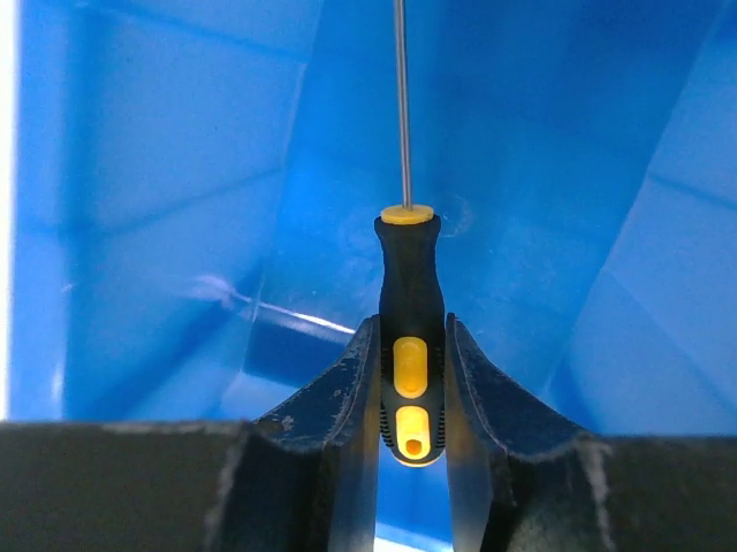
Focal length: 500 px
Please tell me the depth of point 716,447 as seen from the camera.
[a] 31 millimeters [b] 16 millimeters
[a]
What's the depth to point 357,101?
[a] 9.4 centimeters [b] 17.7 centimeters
[b]
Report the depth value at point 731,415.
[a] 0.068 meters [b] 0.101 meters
[b]
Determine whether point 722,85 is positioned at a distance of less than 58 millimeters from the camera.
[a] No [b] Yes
[a]
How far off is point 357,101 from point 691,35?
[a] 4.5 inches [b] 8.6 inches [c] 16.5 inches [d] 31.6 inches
[a]
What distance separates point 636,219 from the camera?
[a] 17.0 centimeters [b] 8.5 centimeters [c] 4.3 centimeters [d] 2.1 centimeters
[a]
